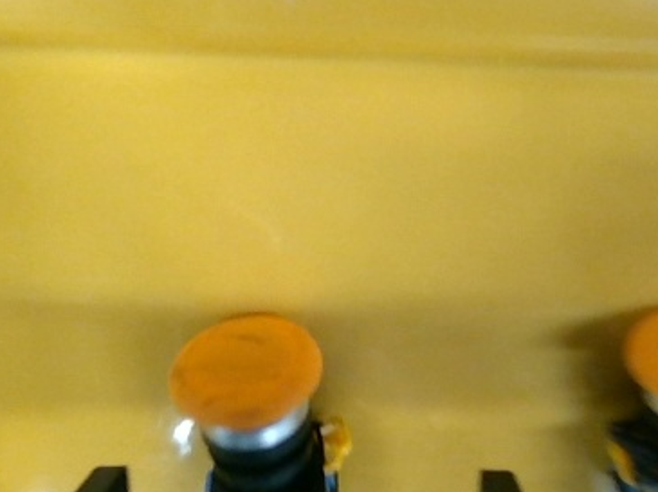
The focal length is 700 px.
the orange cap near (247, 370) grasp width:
0.039 m.
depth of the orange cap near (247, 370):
0.183 m.
